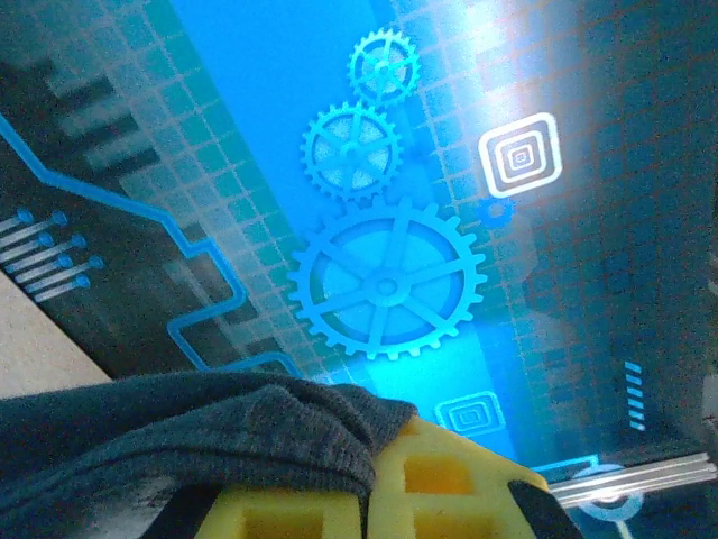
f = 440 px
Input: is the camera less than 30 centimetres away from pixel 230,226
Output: No.
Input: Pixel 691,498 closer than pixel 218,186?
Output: No.
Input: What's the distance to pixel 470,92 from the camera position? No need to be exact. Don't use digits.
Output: Forty-nine centimetres.
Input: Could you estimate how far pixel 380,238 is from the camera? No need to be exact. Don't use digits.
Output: Fifty-nine centimetres.
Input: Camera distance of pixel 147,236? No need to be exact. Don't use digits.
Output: Fifty-nine centimetres.
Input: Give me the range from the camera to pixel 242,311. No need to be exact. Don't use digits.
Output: Sixty-six centimetres.
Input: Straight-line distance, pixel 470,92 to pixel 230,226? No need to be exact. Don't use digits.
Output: Thirty-four centimetres.
